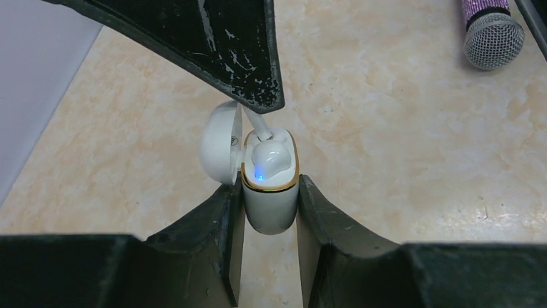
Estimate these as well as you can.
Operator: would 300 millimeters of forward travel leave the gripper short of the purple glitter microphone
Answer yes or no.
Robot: no
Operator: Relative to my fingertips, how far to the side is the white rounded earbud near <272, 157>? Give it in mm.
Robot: right 1
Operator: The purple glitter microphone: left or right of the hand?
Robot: right
